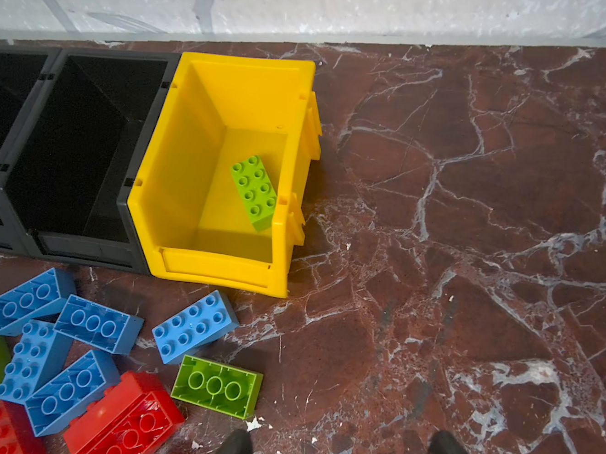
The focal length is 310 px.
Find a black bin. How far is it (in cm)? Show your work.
Location: (60, 188)
Edge pixels: (63, 261), (94, 50)
Size in the image = sqrt((94 - 63)^2 + (261 - 50)^2) = 213 px
Actual size ≈ 18.3 cm
Depth = focal length * actual size / size in the image = 310 * 18.3 / 213 = 26.6 cm
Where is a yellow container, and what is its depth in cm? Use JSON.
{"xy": [239, 109], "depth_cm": 31.1}
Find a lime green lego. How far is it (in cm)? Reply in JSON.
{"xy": [215, 386], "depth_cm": 25.5}
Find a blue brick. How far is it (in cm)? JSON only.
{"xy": [39, 298], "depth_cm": 28.2}
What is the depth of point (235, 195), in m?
0.32
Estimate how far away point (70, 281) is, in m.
0.30
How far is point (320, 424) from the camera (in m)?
0.25
